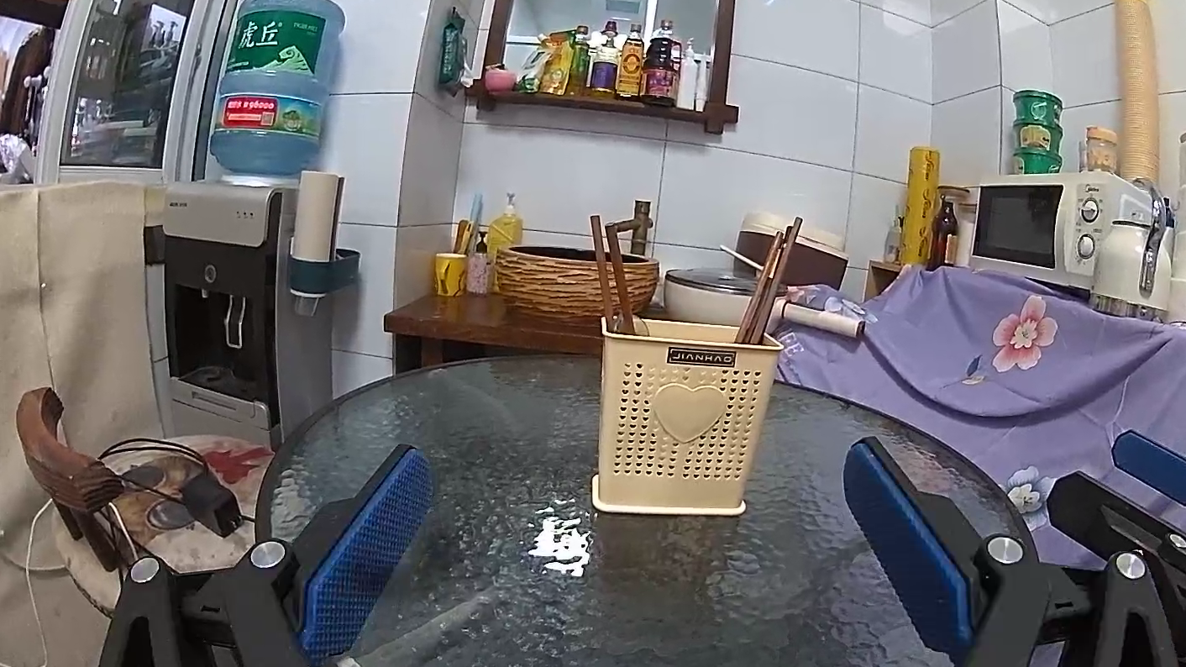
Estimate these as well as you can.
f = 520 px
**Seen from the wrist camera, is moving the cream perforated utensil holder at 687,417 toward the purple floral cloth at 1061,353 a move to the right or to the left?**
right

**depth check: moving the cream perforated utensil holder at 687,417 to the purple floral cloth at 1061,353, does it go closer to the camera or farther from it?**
farther

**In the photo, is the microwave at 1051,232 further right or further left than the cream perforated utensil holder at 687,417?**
right

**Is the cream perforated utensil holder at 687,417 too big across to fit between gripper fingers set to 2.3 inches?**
yes

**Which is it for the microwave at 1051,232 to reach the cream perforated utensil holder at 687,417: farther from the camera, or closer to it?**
closer

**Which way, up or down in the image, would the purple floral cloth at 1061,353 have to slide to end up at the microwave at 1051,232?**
up

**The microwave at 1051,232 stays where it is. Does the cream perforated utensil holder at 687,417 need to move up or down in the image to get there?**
up

